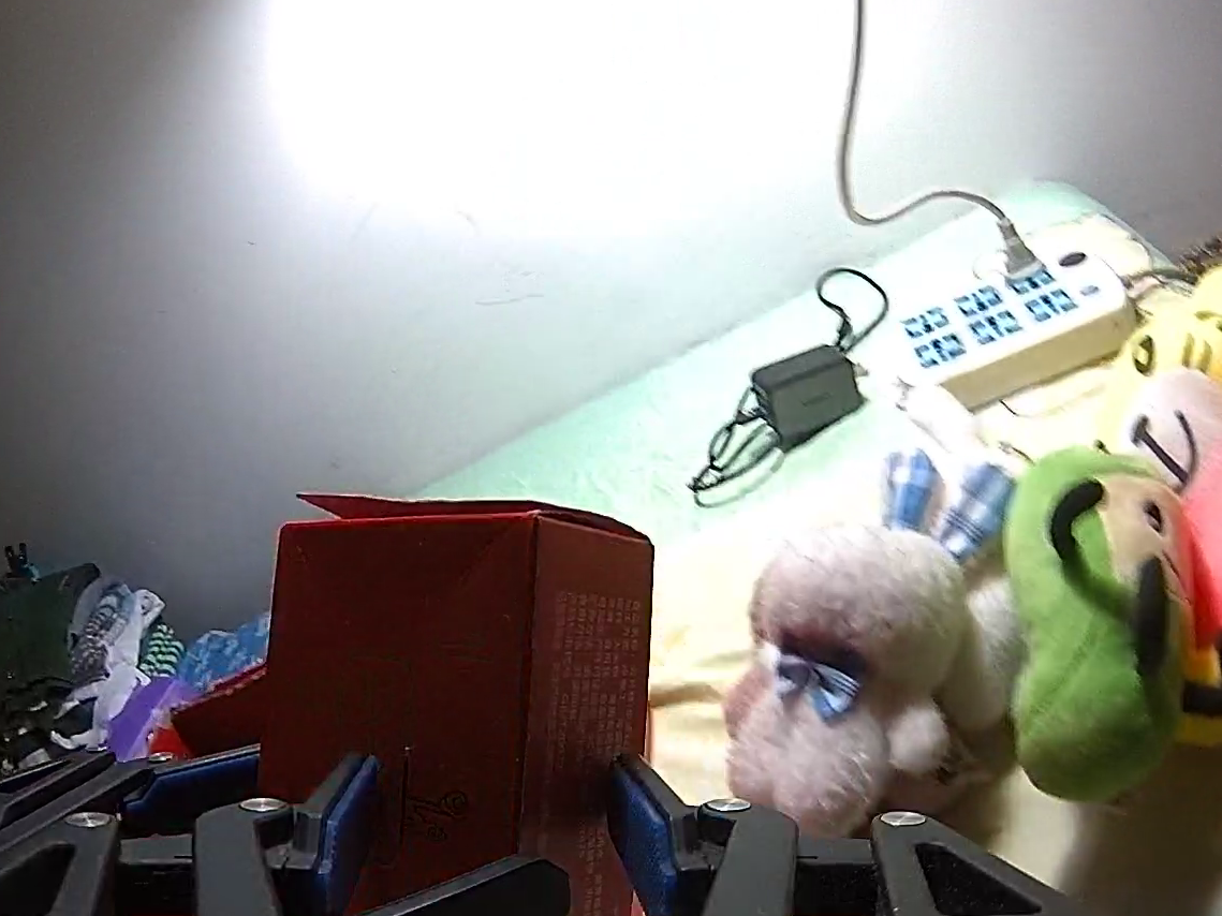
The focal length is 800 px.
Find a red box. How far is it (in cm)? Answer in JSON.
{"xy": [461, 671], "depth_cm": 13.4}
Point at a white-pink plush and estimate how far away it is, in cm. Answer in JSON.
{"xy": [848, 671], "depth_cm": 26.1}
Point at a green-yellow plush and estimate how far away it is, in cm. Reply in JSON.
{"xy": [1137, 607], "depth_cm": 16.2}
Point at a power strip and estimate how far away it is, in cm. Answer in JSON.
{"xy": [1019, 328], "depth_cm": 38.9}
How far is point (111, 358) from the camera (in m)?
0.835
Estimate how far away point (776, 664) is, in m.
0.294
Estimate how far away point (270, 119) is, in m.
0.629
